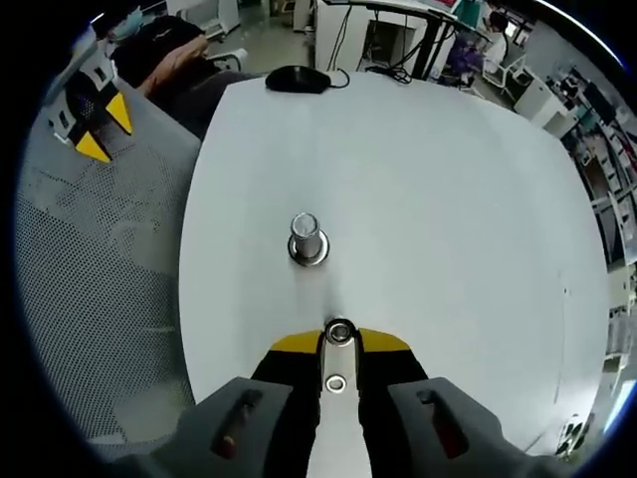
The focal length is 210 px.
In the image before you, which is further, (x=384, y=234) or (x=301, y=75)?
(x=301, y=75)

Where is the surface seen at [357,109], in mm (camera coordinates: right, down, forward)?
(43, -201, 279)

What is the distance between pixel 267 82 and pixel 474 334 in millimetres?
479

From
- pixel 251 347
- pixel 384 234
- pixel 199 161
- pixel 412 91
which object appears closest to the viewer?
pixel 251 347

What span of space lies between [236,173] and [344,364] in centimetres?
24.0

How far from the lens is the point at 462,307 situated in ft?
0.616

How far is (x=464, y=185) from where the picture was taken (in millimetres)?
241

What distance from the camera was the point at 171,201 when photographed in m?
0.210

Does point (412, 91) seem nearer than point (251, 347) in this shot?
No

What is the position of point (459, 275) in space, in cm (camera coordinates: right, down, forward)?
(14.3, 4.1, 20.0)

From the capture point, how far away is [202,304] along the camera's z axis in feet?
0.579

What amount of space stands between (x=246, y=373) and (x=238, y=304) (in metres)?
0.070

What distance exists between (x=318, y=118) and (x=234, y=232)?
0.646ft

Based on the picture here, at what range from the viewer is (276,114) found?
0.268 m

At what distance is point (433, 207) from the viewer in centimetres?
22.5

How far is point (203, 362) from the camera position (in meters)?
0.156

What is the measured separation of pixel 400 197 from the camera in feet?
0.744

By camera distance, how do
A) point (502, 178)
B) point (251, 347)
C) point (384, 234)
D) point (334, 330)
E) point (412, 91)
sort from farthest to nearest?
point (412, 91), point (502, 178), point (384, 234), point (251, 347), point (334, 330)

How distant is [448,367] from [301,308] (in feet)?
0.556

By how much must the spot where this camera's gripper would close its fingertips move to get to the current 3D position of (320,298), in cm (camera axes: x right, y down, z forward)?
(-2.0, -0.1, 5.9)

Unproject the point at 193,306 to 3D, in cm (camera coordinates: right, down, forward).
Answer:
(-14.0, 6.9, 17.5)

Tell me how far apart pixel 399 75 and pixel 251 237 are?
405 millimetres

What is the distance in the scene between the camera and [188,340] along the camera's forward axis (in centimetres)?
16.2

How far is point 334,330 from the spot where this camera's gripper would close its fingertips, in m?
0.009

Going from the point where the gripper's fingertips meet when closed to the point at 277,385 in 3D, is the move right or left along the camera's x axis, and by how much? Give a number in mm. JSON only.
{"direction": "left", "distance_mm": 29}

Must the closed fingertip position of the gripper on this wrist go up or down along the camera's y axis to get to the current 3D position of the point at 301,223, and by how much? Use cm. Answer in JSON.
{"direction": "up", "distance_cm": 6.5}

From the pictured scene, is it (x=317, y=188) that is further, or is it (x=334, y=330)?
(x=317, y=188)
